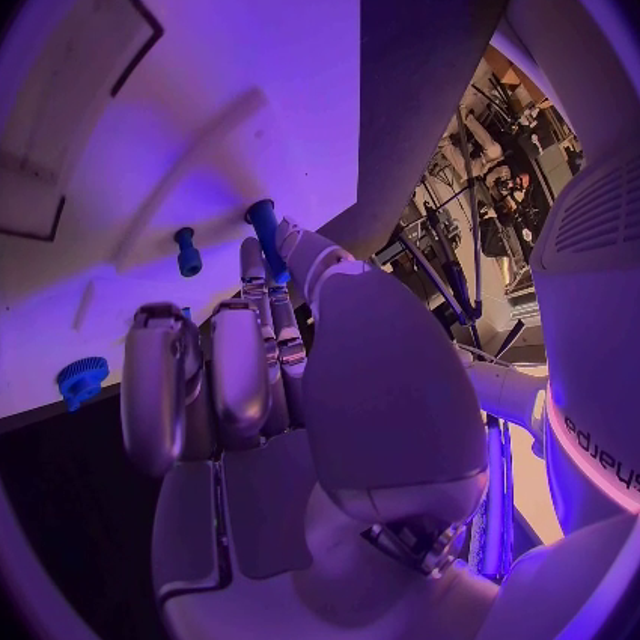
Using depth, how far is the blue peg at pixel (x=264, y=235) from pixel (x=354, y=241)? 27.9cm
What distance separates the blue peg at pixel (x=264, y=235) from the camera? 11.9cm
For this image, determine the depth of pixel (x=398, y=125). 13.0cm
Find the depth of pixel (x=360, y=157). 14.8cm
What's the depth of pixel (x=398, y=134) in this frame? 14.2cm
how much behind pixel (x=243, y=187) is pixel (x=354, y=241) 26.7cm
Which one is closer to the lens, pixel (x=493, y=377) or pixel (x=151, y=268), in this image? Pixel (x=151, y=268)
Next, the distance between pixel (x=243, y=187) and pixel (x=151, y=268). 7.4cm
